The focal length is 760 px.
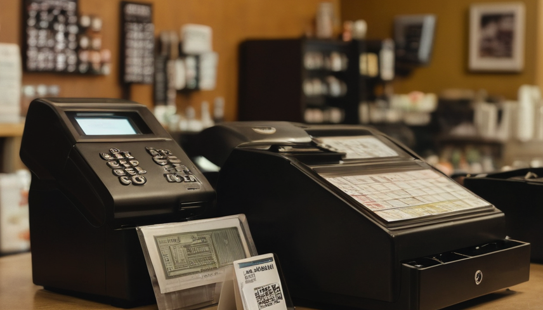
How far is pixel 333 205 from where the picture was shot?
1.06 m

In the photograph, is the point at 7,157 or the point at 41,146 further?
the point at 7,157

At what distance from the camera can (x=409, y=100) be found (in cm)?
593

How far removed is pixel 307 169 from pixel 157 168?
23 cm

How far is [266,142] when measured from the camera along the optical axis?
4.07 feet

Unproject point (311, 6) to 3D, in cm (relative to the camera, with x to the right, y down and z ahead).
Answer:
(34, -125, 636)

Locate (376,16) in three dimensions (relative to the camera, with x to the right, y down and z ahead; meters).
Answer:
(0.92, -1.21, 6.61)

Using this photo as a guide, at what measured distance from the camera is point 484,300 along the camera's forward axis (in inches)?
45.1

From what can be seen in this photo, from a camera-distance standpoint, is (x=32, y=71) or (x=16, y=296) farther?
(x=32, y=71)

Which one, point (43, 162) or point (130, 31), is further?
point (130, 31)

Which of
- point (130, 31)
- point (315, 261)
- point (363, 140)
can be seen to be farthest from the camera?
point (130, 31)

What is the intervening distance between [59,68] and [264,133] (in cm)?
320

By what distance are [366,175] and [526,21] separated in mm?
5061

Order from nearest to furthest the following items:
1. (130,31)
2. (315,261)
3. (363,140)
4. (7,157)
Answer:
1. (315,261)
2. (363,140)
3. (7,157)
4. (130,31)

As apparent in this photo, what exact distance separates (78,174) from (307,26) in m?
5.33

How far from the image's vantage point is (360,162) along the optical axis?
1227 mm

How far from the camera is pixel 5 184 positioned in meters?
3.44

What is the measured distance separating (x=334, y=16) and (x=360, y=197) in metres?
5.76

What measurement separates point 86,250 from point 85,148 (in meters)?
0.15

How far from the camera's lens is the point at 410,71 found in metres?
6.46

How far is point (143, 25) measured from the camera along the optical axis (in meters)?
4.74

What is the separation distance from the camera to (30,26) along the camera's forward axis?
411 cm

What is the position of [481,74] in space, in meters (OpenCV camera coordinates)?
(1.71, -0.65, 6.09)
